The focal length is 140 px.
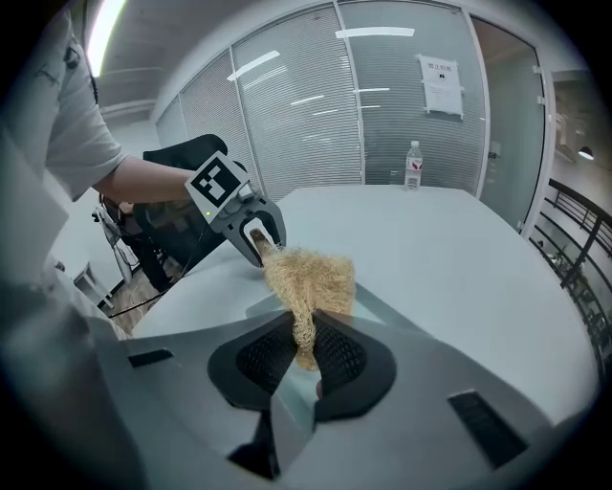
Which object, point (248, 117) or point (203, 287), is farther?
point (248, 117)

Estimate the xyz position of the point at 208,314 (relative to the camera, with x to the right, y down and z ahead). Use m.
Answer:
(-0.192, 0.143, 0.230)

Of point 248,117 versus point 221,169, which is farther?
point 248,117

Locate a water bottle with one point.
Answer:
(413, 165)

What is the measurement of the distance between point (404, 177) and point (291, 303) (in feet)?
4.30

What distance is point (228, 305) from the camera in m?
0.24

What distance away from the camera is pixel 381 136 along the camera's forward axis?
87.8 cm

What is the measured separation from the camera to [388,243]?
311mm

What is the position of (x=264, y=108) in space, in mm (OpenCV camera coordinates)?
(-387, -1161, 983)

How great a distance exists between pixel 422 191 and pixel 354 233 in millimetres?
492

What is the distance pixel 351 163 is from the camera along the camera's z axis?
1.07 metres

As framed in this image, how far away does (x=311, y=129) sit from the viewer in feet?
3.31

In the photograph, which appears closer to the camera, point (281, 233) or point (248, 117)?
point (281, 233)

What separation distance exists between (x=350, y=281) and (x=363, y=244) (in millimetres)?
235

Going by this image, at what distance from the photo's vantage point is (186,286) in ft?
1.00

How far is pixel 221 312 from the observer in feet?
0.76

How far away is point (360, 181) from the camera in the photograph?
1.14m

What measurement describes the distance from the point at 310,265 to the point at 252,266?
0.26 meters
